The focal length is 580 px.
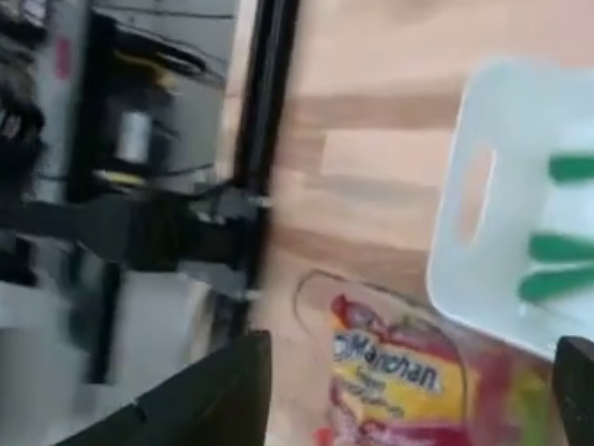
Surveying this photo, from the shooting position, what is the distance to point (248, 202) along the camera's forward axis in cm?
67.0

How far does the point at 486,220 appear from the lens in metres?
0.33

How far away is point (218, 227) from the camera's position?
67.7cm

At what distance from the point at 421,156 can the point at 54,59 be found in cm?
98.8

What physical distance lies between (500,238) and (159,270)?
399 mm

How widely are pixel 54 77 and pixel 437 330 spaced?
3.583 ft

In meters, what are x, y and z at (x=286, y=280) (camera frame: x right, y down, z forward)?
(-0.010, 0.063, 0.628)

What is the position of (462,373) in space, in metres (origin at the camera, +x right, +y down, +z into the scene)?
(0.087, 0.079, 0.292)

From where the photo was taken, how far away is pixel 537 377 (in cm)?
30.0

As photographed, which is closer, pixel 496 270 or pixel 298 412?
pixel 496 270

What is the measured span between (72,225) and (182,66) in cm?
110.1

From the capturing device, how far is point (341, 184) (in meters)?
0.56

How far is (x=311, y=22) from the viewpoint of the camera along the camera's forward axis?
0.65 metres

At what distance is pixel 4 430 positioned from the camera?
16.665 feet

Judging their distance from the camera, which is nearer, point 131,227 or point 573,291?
point 573,291

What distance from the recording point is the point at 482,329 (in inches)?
11.08

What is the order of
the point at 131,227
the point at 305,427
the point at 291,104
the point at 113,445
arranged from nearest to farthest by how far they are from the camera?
the point at 113,445 → the point at 305,427 → the point at 131,227 → the point at 291,104

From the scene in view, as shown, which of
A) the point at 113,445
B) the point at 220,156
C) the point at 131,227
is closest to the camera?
the point at 113,445

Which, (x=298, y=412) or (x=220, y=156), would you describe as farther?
(x=220, y=156)

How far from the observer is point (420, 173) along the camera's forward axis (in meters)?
0.46

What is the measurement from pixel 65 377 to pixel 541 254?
110.6cm

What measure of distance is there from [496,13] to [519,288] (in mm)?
200

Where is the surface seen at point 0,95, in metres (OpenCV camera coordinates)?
(-0.149, -0.064, 0.316)
